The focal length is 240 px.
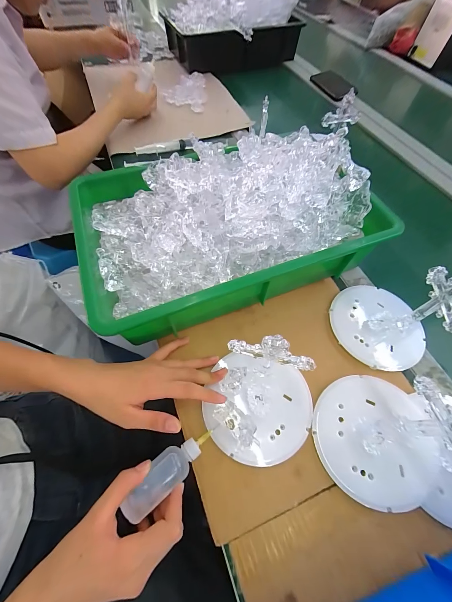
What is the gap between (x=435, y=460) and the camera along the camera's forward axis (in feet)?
0.856

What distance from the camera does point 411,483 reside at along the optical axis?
252 millimetres

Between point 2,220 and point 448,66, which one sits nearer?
point 2,220

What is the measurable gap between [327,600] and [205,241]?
1.280ft

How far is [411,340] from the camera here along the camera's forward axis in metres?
0.337

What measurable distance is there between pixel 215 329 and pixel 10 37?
588 millimetres

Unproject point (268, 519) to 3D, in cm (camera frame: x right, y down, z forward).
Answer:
(4.3, 22.3, 24.7)

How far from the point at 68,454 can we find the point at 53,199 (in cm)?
53.7

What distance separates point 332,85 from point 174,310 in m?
0.904

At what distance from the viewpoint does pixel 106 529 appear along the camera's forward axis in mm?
208

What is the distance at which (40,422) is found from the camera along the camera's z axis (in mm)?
357

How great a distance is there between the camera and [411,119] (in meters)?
0.982

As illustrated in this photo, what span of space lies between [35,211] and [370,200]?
696 mm

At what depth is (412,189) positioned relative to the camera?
86.8 centimetres

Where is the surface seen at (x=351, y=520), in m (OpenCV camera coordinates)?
(0.129, 0.224, 0.248)

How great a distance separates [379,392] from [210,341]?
0.223 m

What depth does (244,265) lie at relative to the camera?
325 mm

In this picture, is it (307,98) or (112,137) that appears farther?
(307,98)

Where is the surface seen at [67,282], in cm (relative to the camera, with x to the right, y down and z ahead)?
(-41.9, -4.9, 64.2)

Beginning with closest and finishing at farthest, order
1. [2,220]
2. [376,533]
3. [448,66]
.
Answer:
[376,533] → [2,220] → [448,66]

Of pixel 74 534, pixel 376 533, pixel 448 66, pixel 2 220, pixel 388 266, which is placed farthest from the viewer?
pixel 388 266

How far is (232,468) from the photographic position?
266mm

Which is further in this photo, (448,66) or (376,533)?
(448,66)
